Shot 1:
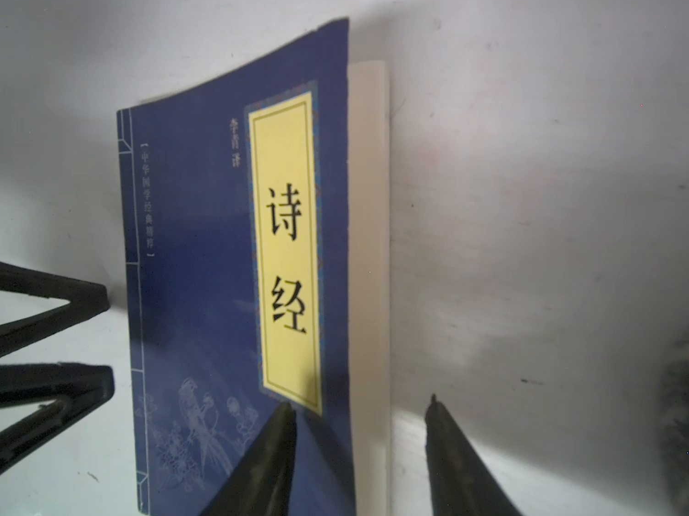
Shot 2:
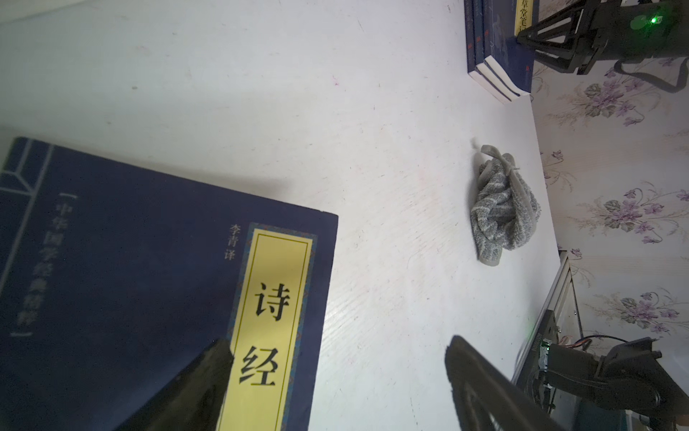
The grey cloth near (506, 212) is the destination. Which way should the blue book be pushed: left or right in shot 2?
right

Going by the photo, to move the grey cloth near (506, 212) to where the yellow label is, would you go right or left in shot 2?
left

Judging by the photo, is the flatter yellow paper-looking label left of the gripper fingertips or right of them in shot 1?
left

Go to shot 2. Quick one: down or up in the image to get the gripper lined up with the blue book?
up

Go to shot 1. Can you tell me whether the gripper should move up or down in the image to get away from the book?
down

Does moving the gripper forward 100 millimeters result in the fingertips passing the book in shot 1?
yes

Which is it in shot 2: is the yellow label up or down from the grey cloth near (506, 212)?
down

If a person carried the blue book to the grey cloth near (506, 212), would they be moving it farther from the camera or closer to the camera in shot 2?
farther

